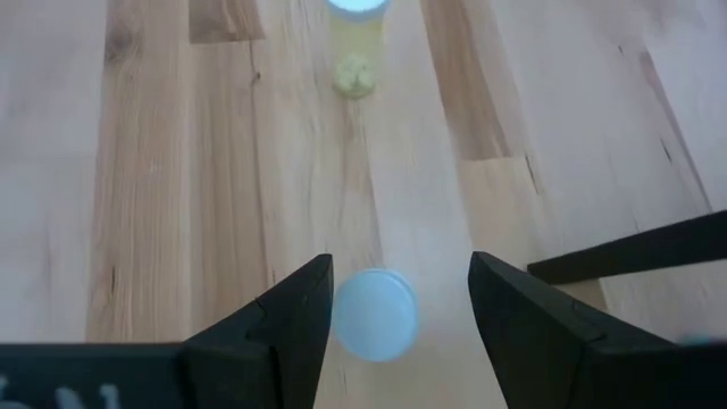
- Which one is farther, camera-wise: the spot at pixel (550, 382) or the spot at pixel (203, 142)?
- The spot at pixel (203, 142).
- distance camera the spot at pixel (366, 98)
- ~19.6 cm.
- distance camera the spot at pixel (574, 205)
- ~18.6 cm.
- Let me know the depth of the spot at pixel (208, 308).
- ~16.1 cm.
- does the spot at pixel (66, 97) sit further than 10 cm away from the lens
- Yes.
- How far back from the lens is the spot at pixel (709, 285)?
- ~17.7 cm.
